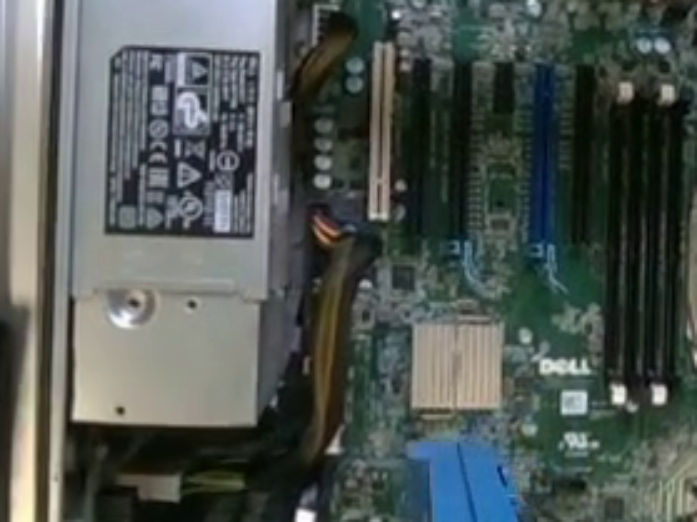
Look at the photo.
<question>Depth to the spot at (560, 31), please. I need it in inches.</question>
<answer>Looks like 19.4 in.</answer>
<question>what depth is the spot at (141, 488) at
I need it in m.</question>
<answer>It's 0.401 m away.</answer>
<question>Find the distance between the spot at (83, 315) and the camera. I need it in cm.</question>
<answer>Its depth is about 34.1 cm.</answer>
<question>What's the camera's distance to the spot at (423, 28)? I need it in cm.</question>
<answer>Approximately 49.2 cm.</answer>
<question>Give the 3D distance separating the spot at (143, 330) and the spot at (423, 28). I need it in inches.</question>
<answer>Around 9.2 in, point to point.</answer>
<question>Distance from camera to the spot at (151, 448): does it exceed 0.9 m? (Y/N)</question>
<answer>N.</answer>
